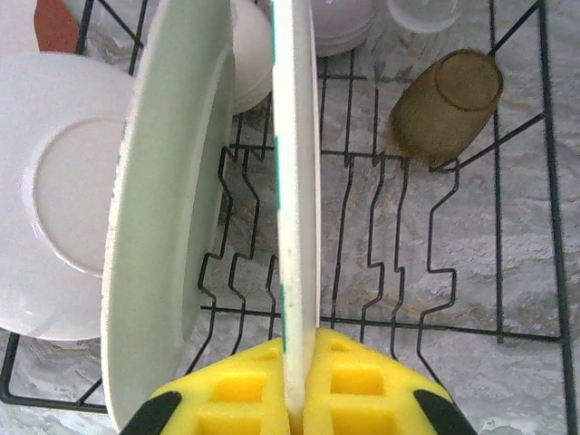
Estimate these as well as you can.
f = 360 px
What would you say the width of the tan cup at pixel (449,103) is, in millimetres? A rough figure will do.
63 mm
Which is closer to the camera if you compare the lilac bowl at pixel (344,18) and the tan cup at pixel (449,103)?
The tan cup
